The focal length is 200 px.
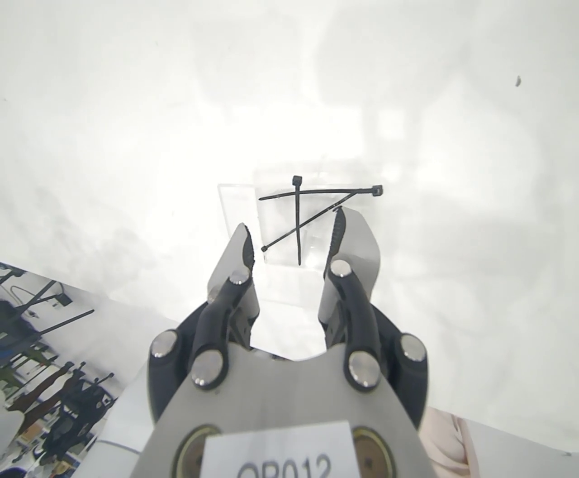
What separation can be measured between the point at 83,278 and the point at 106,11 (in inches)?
14.21

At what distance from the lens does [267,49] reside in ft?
0.391

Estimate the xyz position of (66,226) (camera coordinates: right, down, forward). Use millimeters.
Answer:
(-301, 2, 255)

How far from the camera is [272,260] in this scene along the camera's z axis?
0.621 feet

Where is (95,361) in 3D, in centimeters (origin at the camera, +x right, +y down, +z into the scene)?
(-295.5, 194.9, 284.3)

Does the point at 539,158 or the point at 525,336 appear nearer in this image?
the point at 539,158

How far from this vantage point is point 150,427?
340mm

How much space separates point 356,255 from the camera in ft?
0.283

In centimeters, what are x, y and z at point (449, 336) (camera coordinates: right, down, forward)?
(12.6, 9.7, 17.4)

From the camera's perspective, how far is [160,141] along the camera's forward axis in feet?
0.552

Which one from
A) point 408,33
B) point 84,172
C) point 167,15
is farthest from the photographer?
point 84,172

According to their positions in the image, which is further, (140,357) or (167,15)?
(140,357)

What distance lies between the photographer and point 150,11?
0.413 feet

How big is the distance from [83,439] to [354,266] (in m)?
5.432

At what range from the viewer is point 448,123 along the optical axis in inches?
4.34

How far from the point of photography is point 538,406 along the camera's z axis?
173 mm

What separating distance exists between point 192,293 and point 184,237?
83 mm

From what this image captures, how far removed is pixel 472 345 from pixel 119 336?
3127mm

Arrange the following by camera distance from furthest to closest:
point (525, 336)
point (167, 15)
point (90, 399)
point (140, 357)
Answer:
point (90, 399)
point (140, 357)
point (525, 336)
point (167, 15)

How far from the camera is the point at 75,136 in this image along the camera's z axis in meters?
0.187

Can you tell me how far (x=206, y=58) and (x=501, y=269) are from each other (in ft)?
0.792

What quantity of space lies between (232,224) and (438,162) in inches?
6.50

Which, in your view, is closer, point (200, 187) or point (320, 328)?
point (200, 187)
